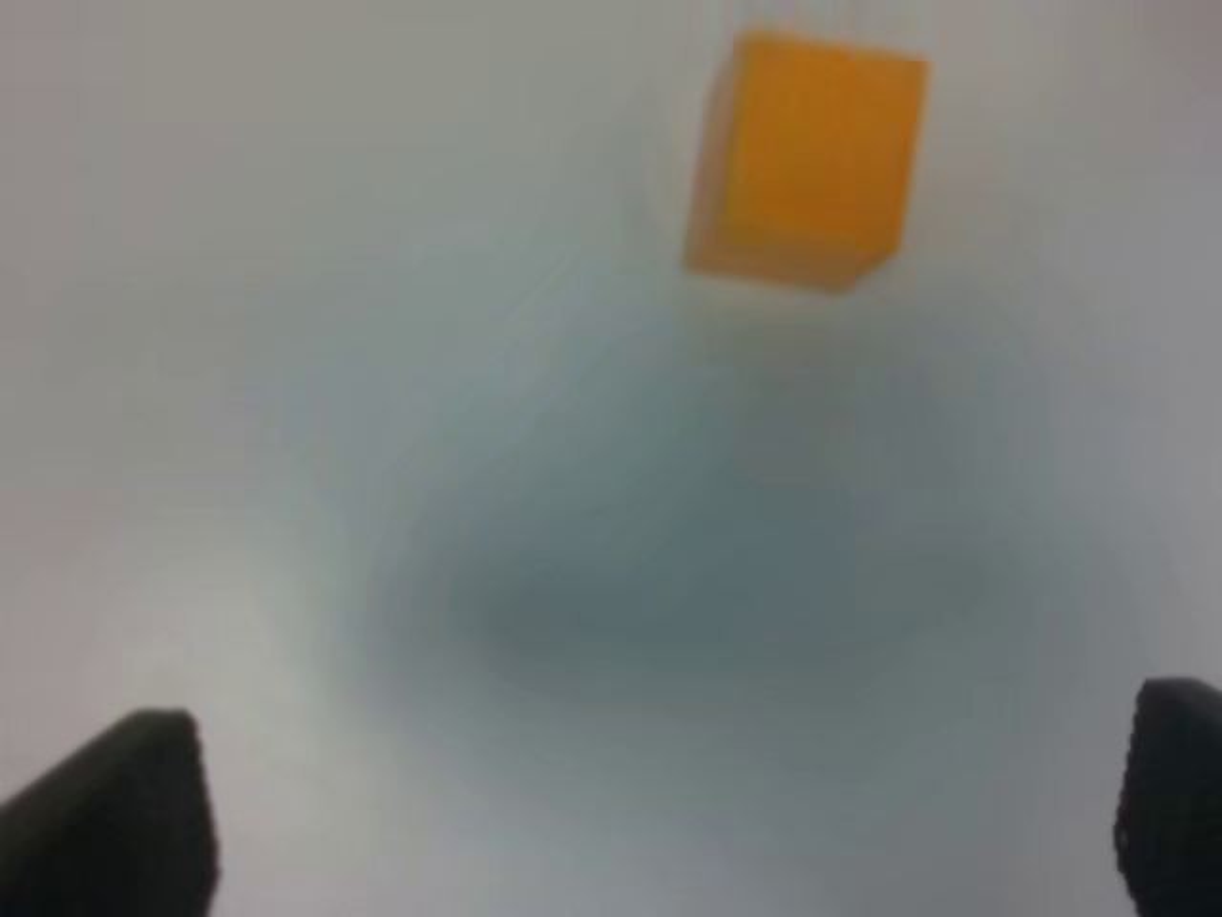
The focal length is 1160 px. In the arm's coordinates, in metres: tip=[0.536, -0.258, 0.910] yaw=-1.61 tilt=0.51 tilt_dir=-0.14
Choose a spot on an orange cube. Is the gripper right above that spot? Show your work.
Orange cube: at (806, 163)
Going straight down, the gripper lands at: (568, 663)
Gap right in the image: about 0.045 m
Gap up in the image: about 0.102 m
Image right, in the arm's axes = (cos(yaw), sin(yaw)) = (cos(-1.61), sin(-1.61)) = (-0.039, -0.999)
Image up, in the arm's axes = (-sin(yaw), cos(yaw)) = (0.999, -0.039)
Move = gap right * image right + gap up * image up = 0.045 * (-0.039, -0.999) + 0.102 * (0.999, -0.039) = (0.100, -0.049) m
Target = tip + move = (0.536, -0.258) + (0.100, -0.049) = (0.636, -0.307) m
Length of the move = sqrt(0.100^2 + (-0.049)^2) = 0.111 m
Lined up (within 0.02 m)? 0.111 >= 0.02, so no
